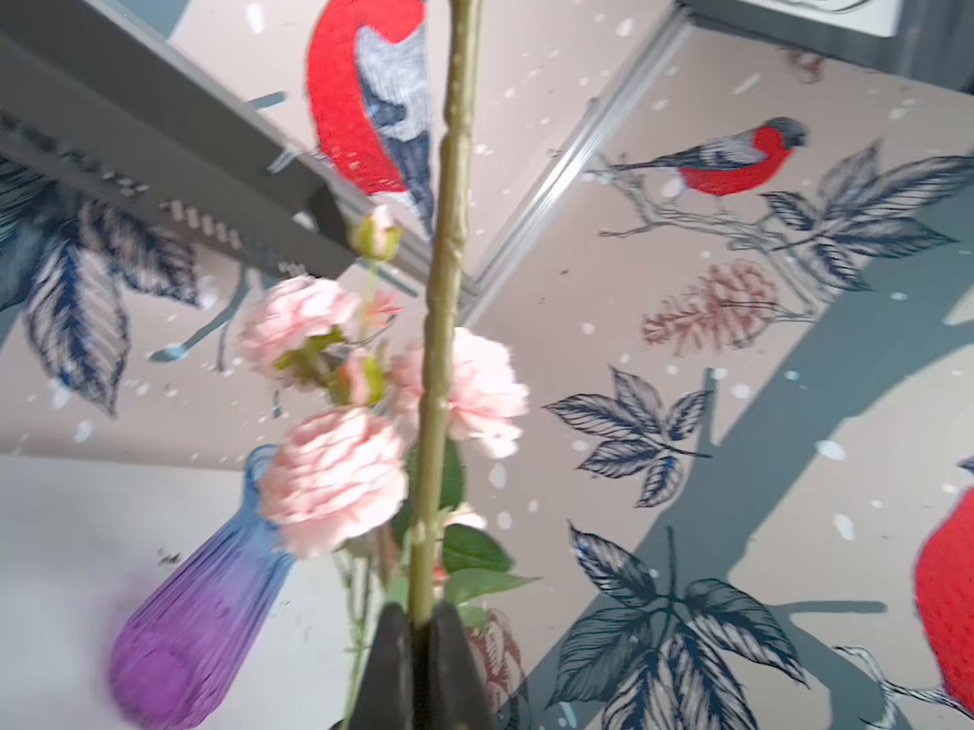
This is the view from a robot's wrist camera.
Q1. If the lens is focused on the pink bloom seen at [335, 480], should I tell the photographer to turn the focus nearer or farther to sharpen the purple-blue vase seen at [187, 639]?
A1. farther

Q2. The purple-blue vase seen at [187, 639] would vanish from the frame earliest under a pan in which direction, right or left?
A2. right

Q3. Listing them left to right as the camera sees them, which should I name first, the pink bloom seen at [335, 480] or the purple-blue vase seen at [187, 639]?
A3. the purple-blue vase

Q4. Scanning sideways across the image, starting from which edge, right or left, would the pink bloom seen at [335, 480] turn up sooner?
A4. left

